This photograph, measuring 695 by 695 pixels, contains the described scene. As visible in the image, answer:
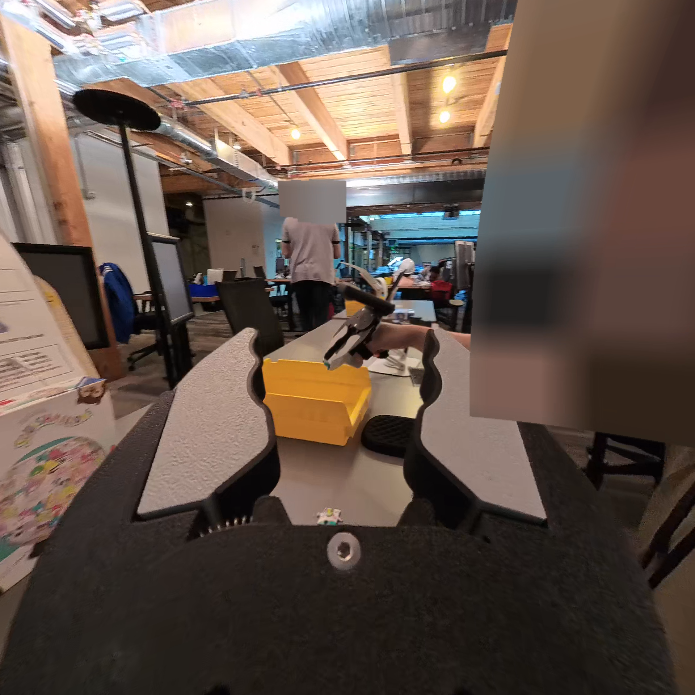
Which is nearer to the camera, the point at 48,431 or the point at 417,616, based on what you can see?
the point at 417,616

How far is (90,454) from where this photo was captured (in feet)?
1.268

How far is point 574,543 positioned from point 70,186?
11.513 ft

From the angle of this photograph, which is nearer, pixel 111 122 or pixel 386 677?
pixel 386 677

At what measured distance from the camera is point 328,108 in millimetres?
4599

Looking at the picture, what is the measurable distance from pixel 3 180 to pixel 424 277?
543.8 cm

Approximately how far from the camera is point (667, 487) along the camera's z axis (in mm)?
331

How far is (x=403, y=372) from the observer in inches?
42.09

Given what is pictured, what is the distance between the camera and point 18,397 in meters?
0.340

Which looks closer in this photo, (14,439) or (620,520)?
(14,439)

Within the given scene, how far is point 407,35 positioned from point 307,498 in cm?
288.2

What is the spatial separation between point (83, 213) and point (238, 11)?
1941 mm

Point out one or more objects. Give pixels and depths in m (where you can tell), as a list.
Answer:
- person (312, 256): 2.531 m
- yellow bin (316, 398)

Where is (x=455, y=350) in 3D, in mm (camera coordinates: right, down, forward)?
(40, 1, 109)

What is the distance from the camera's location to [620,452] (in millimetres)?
1581

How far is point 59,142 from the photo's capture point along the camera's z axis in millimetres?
2275

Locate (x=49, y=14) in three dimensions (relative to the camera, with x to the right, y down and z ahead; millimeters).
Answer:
(-2146, -2396, 2099)

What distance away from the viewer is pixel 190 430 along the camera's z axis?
2.96 inches
